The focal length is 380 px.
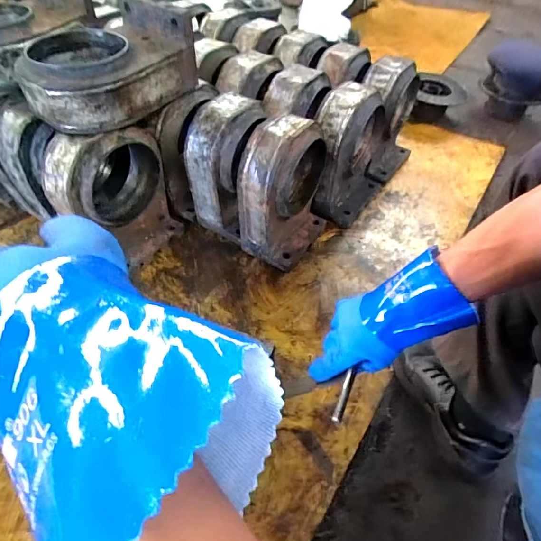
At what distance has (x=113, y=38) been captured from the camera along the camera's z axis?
0.74m

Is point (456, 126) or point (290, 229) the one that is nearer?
point (290, 229)

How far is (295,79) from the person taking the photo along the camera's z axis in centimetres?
89.7

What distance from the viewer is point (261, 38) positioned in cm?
116.0

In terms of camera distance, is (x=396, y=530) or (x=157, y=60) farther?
(x=157, y=60)

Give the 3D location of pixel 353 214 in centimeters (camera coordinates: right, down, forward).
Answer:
(22.6, -15.3, 102.1)

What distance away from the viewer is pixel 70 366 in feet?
0.45

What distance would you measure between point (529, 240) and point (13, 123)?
899 millimetres

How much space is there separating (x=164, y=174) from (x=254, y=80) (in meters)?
0.34

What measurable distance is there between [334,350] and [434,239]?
65.2cm

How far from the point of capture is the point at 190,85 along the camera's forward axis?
2.654 feet

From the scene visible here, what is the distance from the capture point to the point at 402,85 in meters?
1.00

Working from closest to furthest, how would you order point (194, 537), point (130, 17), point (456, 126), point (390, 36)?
point (194, 537) → point (130, 17) → point (456, 126) → point (390, 36)

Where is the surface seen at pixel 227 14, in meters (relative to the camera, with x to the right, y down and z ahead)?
(-0.138, -0.830, 1.203)

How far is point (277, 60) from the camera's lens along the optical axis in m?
1.00

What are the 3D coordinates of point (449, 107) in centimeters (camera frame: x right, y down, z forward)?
(70.2, -63.7, 145.9)

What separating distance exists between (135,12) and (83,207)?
0.45 meters

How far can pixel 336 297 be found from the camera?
33.86 inches

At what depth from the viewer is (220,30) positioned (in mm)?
1196

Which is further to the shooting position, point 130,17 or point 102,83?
point 130,17

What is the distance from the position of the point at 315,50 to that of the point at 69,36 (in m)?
0.68

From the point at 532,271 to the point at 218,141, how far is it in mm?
587

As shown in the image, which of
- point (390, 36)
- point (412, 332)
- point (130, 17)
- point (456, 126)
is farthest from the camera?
point (390, 36)
